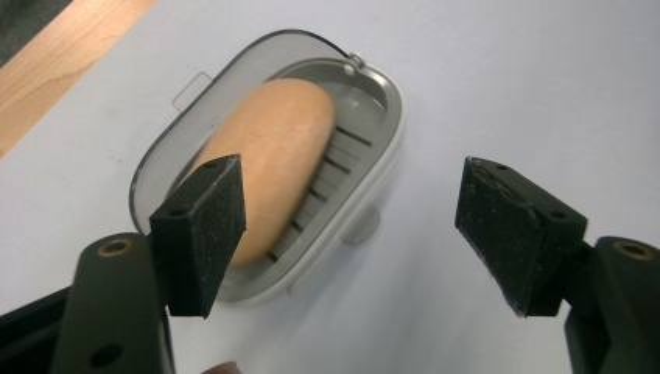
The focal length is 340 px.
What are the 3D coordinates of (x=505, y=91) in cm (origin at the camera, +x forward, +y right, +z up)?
(21.4, 11.1, 6.1)

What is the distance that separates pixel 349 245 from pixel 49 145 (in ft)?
0.61

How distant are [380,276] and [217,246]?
0.12 m

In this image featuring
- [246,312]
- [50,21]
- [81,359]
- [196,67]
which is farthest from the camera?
[50,21]

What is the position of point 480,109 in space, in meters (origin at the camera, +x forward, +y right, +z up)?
(0.211, 0.094, 0.049)

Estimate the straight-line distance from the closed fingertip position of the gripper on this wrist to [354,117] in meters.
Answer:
0.10

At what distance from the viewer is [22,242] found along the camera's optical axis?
186 millimetres

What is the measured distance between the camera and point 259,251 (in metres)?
0.16

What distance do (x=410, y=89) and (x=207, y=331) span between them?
0.603 feet

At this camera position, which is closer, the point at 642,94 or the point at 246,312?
the point at 246,312

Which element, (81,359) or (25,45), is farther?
(25,45)

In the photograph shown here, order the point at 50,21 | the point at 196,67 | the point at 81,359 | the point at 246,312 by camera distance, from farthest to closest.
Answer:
the point at 50,21 > the point at 196,67 > the point at 246,312 > the point at 81,359

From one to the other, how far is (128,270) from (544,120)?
23.4 cm

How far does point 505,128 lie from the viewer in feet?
0.69

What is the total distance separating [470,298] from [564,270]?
12.9 cm

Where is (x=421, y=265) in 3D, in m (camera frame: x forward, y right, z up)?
(0.192, 0.052, -0.045)

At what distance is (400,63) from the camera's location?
0.22 m

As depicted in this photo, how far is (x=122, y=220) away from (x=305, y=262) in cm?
11.1

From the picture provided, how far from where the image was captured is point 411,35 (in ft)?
0.72

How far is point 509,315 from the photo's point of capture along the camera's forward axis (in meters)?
0.19

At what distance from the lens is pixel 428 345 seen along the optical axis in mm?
186

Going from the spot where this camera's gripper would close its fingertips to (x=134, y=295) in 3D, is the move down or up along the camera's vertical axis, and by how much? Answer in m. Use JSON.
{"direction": "down", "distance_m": 0.024}

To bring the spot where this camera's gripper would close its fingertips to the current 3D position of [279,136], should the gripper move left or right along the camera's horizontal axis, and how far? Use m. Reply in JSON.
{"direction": "left", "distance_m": 0.029}

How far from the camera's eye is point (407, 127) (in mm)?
208

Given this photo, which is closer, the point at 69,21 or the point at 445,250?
the point at 445,250

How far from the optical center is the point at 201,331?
0.18 m

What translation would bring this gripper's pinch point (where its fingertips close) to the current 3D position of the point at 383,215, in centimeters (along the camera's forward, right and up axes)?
(9.0, 2.6, -2.1)
